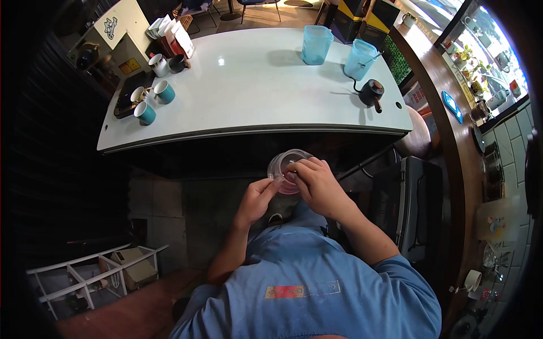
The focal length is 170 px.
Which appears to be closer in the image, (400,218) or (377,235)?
(377,235)

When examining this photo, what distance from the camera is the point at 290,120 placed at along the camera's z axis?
544 mm

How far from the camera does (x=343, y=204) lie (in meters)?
0.287

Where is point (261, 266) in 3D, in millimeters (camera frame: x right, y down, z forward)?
(-22, 164, 278)

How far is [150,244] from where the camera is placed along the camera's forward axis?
4.000 feet

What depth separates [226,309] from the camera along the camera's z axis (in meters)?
0.181

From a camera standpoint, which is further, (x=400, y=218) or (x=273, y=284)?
(x=400, y=218)

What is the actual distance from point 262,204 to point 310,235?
15.3 cm

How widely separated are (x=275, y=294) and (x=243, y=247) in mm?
191

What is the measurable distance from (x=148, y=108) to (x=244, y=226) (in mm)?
581

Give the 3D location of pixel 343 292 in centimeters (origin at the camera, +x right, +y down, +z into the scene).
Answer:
(9.2, 15.7, 17.9)

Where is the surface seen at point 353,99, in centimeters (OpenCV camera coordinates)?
(29.6, -28.2, 56.1)

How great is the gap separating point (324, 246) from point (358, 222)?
90mm

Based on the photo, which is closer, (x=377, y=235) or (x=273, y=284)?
(x=273, y=284)

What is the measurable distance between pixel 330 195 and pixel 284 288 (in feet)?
0.551

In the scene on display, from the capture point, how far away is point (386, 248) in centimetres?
29.2

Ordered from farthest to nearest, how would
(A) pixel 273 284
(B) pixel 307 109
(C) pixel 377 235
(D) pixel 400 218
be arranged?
(D) pixel 400 218
(B) pixel 307 109
(C) pixel 377 235
(A) pixel 273 284

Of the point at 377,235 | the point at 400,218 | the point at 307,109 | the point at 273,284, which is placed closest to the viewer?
the point at 273,284

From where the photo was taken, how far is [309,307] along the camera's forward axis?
16.8 cm

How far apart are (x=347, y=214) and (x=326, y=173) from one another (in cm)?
8.5

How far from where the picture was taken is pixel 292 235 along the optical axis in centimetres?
40.3

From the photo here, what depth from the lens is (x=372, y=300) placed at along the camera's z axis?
0.500 feet

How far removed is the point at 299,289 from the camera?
203mm
